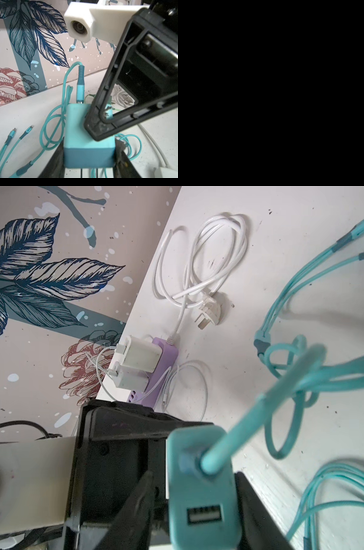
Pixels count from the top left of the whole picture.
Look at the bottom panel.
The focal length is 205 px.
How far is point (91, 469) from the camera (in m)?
0.134
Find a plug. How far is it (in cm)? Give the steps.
Pixel: (202, 500)
Opposite edges: (167, 490), (236, 486)
Size in pixels = sqrt((236 - 167)**2 + (490 - 486)**2) = 69 px
Physical size ~ 2.6 cm
Depth = focal length * physical size / size in pixels = 205 * 2.6 / 69 = 7.7 cm
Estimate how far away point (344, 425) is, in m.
0.184
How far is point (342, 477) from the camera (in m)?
0.173
